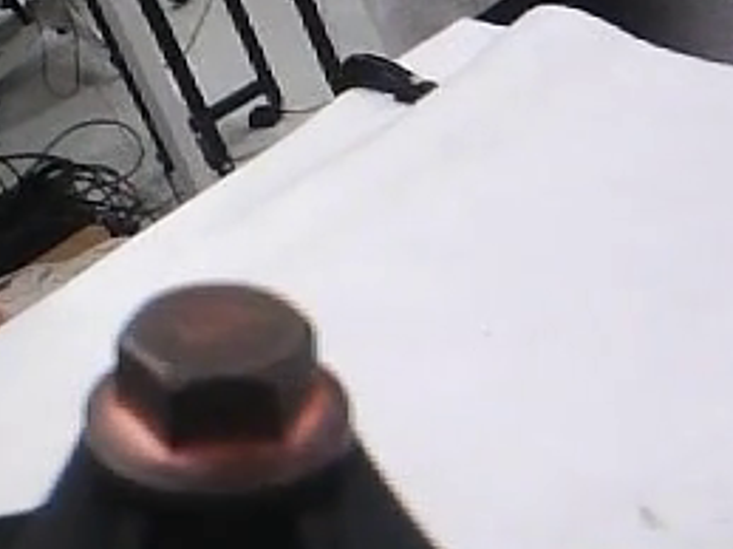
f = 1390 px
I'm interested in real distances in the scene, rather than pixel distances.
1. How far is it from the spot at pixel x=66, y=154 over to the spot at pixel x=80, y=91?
1 ft.
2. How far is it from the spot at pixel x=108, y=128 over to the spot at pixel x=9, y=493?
7 ft.
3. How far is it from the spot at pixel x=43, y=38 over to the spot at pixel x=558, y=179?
8 ft.
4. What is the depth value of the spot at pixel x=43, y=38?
10 ft.
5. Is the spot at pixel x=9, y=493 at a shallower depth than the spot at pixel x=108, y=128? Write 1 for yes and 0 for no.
1
